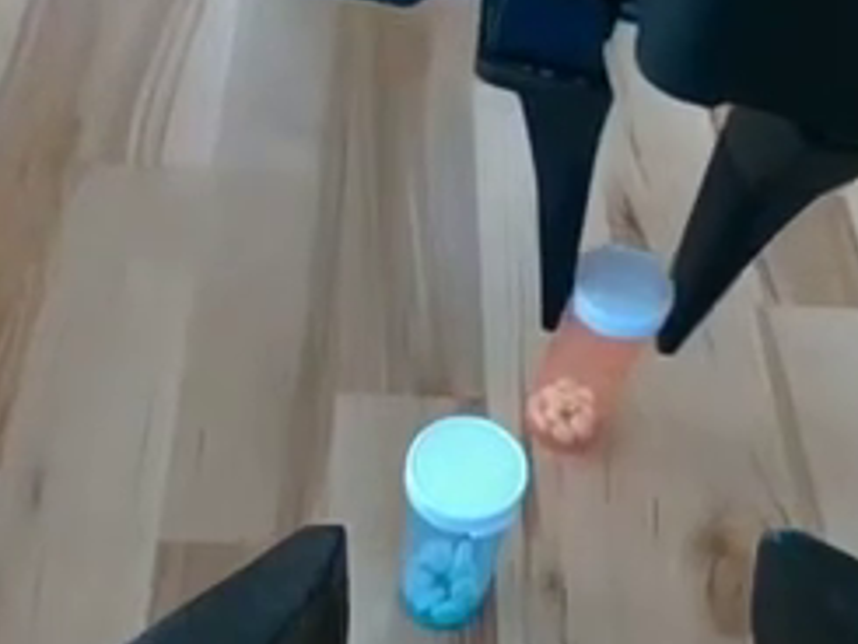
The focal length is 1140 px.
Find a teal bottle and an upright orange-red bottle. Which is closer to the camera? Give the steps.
Teal bottle: pixel (460, 519), depth ≈ 23.7 cm
Upright orange-red bottle: pixel (590, 376), depth ≈ 29.8 cm
Comparison: 23.7 < 29.8
Answer: teal bottle
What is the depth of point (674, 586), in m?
0.299
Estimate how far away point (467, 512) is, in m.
0.237
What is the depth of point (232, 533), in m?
0.293
